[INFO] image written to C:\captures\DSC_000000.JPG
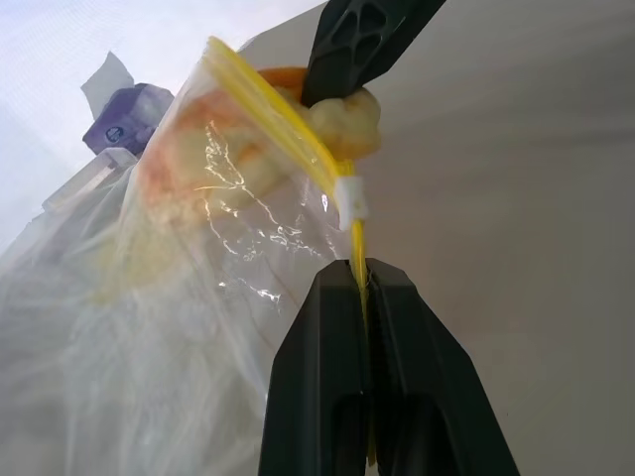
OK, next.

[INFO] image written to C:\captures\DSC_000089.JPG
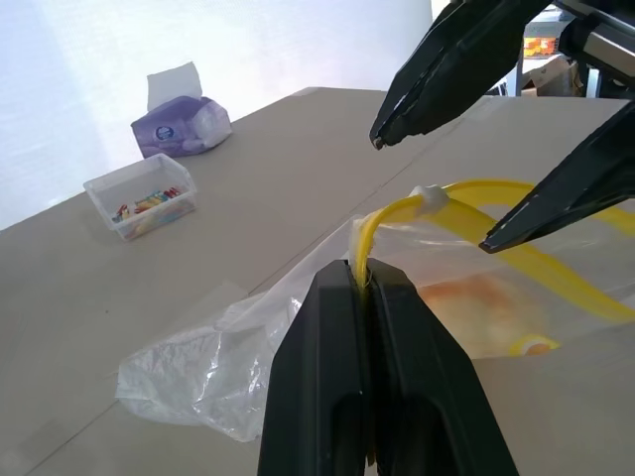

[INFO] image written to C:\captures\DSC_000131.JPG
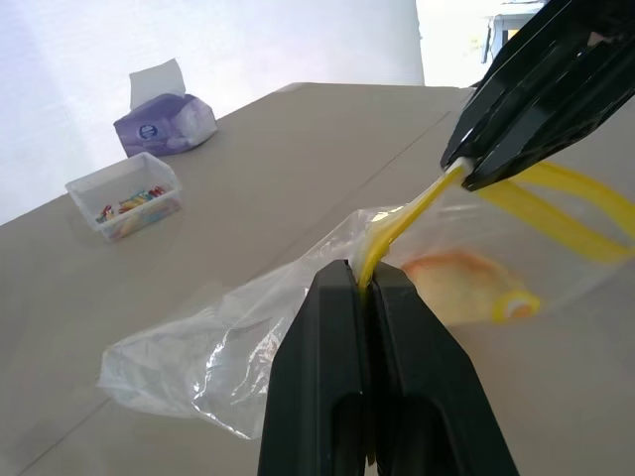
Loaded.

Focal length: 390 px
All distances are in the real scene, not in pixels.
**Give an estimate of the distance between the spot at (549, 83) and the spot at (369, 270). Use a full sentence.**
Between the spot at (549, 83) and the spot at (369, 270), the distance is 8.1 centimeters.

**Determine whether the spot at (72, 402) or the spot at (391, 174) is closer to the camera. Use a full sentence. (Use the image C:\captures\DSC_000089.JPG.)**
Looking at the spot at (72, 402) and the spot at (391, 174), what sits nearer the lens is the spot at (72, 402).

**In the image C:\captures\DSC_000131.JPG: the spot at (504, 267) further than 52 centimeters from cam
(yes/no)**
no

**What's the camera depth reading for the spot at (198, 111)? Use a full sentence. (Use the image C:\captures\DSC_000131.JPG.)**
The spot at (198, 111) appears at a camera distance of 57.8 centimeters.

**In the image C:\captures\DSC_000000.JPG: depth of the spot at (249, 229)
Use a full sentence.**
The spot at (249, 229) lies at roughly 14.4 centimeters from the camera.

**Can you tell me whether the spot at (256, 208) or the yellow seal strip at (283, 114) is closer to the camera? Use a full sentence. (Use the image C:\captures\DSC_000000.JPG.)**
The spot at (256, 208) and the yellow seal strip at (283, 114) differ in depth, and the closer of them is the yellow seal strip at (283, 114).

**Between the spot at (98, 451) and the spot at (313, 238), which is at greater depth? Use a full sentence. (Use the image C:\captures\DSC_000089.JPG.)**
Comparing the spot at (313, 238) and the spot at (98, 451), the more distant object is the spot at (313, 238).

